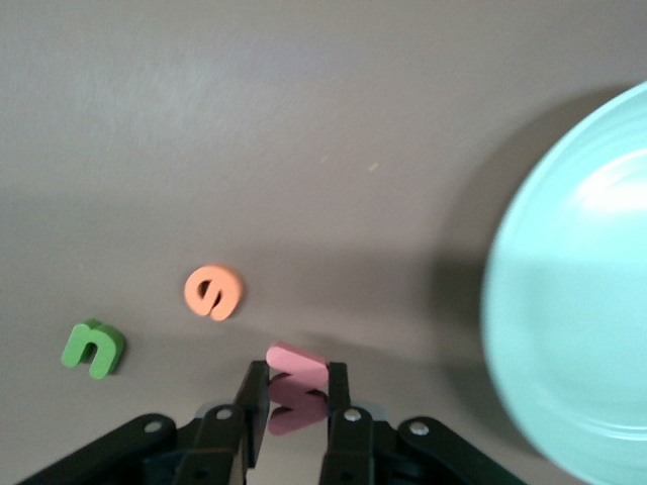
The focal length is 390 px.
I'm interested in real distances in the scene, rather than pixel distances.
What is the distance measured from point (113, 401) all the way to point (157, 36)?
0.593 feet

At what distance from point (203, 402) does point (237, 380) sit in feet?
0.071

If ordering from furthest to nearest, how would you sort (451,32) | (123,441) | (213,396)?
(213,396) > (451,32) > (123,441)

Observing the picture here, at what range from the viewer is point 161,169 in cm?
18.5

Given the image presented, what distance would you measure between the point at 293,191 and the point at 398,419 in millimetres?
130

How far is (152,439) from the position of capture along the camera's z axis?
105 mm

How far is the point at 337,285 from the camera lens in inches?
7.63

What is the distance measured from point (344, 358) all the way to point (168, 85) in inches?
6.15

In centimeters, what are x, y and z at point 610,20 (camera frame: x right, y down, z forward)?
(13.0, -10.3, 17.8)

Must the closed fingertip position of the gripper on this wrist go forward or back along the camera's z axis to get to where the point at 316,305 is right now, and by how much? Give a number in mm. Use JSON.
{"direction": "forward", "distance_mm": 31}

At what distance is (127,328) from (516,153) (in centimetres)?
20.9

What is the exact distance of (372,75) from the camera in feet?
0.592

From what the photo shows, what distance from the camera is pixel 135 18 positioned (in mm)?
175

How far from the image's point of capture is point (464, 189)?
0.188m

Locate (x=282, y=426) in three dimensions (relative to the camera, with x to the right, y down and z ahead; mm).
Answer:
(-17, 71, 151)

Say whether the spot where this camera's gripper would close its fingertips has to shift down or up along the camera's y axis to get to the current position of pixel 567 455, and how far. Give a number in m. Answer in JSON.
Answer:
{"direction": "down", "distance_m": 0.042}

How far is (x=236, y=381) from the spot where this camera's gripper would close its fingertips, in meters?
0.052

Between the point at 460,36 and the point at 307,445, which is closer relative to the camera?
the point at 460,36

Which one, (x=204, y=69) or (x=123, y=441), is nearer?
(x=123, y=441)

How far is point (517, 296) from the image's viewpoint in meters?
0.184

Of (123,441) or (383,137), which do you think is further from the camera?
(383,137)

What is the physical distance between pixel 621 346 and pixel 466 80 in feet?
0.503

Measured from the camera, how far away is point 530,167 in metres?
0.187

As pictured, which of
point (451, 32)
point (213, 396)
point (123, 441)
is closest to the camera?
point (123, 441)

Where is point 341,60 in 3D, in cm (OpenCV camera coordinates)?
(0.7, -8.5, 17.9)

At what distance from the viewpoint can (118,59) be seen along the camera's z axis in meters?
0.178

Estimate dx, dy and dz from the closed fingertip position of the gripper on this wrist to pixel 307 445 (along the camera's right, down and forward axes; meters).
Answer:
(0.001, 0.046, 0.041)
